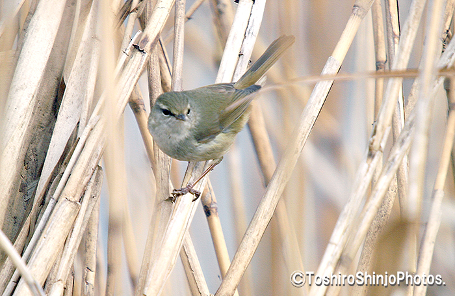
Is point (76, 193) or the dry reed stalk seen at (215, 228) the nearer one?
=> point (76, 193)
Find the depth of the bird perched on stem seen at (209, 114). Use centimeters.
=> 39.2 cm
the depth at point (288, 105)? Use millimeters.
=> 390 mm
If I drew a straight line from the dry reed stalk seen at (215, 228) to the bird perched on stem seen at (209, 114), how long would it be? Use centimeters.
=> 8.7 cm
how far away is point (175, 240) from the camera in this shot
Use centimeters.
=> 28.8 cm
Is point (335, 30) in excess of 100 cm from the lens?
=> no
